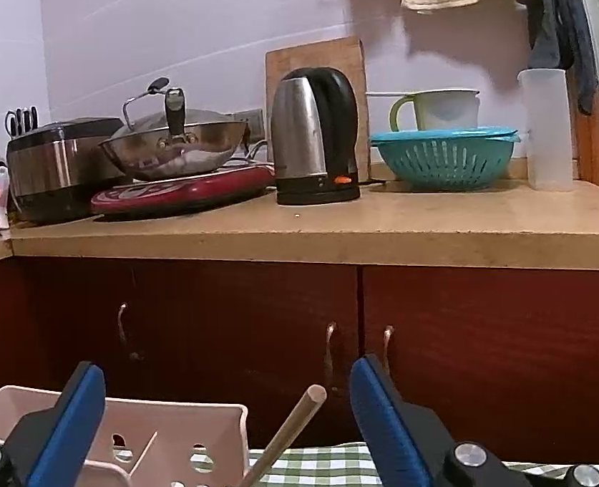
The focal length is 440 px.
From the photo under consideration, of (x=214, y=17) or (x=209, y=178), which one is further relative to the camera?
(x=214, y=17)

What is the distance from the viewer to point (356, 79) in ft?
3.21

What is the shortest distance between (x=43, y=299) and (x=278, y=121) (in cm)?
58.9

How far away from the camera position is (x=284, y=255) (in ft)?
1.73

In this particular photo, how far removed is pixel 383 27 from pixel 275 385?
2.729 feet

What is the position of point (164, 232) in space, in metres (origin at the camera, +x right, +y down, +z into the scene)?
(-0.197, -0.017, 0.621)

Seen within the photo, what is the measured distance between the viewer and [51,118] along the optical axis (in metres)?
1.44

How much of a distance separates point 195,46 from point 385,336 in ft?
3.32

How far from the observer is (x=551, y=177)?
684 millimetres

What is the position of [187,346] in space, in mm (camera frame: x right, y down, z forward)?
(-170, 158, 647)

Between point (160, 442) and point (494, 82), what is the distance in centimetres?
96.6

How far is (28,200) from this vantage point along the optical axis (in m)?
0.88

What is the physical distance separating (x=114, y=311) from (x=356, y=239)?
17.67 inches

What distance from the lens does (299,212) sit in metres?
0.66

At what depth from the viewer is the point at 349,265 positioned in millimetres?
516

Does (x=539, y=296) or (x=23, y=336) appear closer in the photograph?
(x=539, y=296)

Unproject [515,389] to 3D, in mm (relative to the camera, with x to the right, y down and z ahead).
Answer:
(267, 169, 464)

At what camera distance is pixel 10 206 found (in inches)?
40.34

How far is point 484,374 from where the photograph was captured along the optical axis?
477mm

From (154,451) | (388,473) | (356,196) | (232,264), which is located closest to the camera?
(388,473)

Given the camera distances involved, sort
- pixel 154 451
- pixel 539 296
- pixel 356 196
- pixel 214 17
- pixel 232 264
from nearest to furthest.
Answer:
pixel 154 451 < pixel 539 296 < pixel 232 264 < pixel 356 196 < pixel 214 17

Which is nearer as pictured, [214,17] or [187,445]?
[187,445]

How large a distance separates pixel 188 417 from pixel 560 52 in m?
0.92
